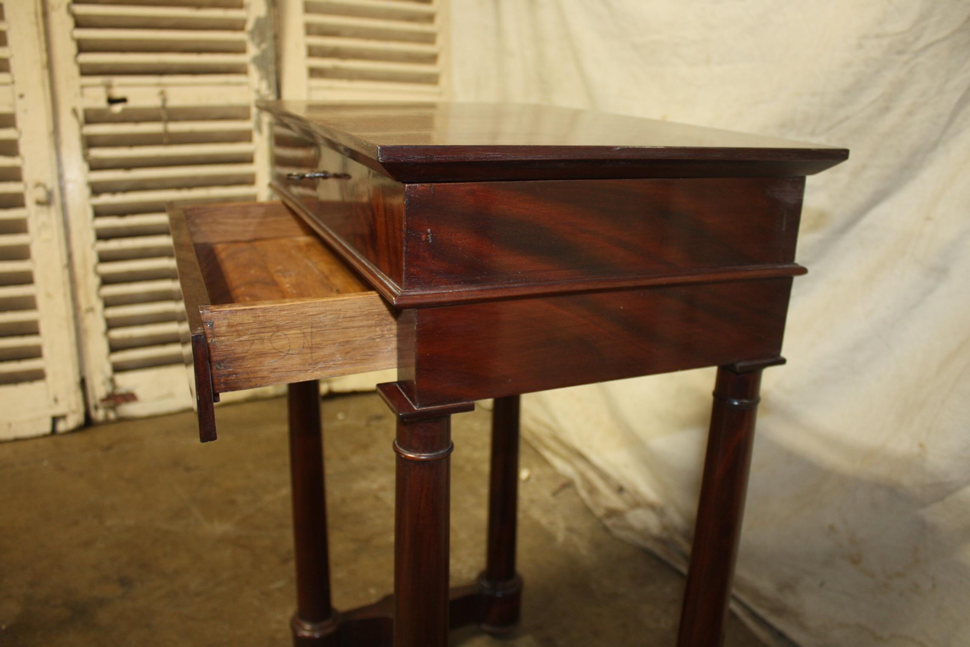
1. Estimate, in the real 3D scene, the distance from the turned column leg near (502, 522) to the open drawer near (271, 303). Measure in meters. Use a full sentence.
In the real scene, the turned column leg near (502, 522) and the open drawer near (271, 303) are separated by 0.64 meters, point to point.
2. Tell me which of the shutter slat near (160, 40) and the open drawer near (271, 303) is more distant from the lens. Use a full sentence.
Depth comparison of the shutter slat near (160, 40) and the open drawer near (271, 303): the farther is the shutter slat.
